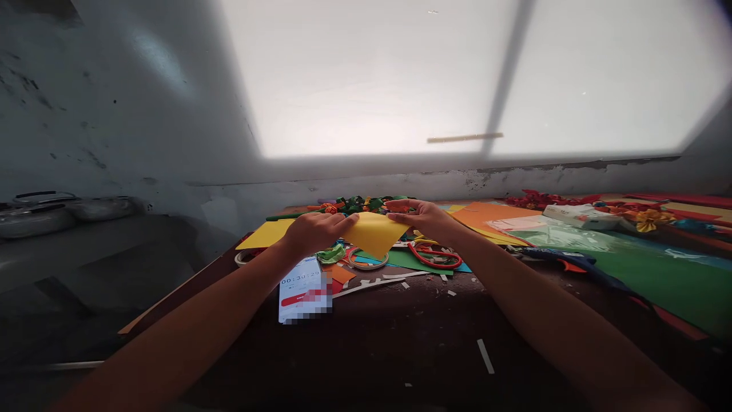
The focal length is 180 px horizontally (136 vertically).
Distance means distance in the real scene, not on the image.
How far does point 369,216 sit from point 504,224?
39.3 cm

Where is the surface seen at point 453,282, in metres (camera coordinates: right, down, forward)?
(0.141, 0.169, 0.299)

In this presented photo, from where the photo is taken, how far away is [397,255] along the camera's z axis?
0.379 metres

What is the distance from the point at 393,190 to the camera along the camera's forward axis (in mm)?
813

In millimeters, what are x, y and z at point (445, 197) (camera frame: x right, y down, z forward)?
(362, -50, 845)

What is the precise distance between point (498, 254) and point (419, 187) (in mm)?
607

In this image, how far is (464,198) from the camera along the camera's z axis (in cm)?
84.6

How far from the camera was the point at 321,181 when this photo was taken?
76.3 centimetres

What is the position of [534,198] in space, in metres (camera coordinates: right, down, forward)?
(0.593, -0.034, 0.643)

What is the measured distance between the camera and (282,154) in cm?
70.0

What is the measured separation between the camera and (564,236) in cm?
38.4

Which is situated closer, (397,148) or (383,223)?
(383,223)

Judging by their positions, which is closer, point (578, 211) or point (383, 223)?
point (383, 223)

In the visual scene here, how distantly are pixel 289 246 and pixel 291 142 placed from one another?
60.2 centimetres

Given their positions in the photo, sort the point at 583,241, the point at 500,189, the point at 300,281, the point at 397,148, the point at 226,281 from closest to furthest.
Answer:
the point at 226,281
the point at 300,281
the point at 583,241
the point at 397,148
the point at 500,189

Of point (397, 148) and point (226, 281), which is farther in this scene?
point (397, 148)

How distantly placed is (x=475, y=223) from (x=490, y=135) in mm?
505

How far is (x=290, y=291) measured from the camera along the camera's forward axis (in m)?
0.282

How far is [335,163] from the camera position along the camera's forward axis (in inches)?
28.96

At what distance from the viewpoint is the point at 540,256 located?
34.0cm

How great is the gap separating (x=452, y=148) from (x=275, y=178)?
736 mm

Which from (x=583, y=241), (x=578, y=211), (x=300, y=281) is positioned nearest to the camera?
(x=300, y=281)

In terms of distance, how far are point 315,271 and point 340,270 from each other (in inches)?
1.76
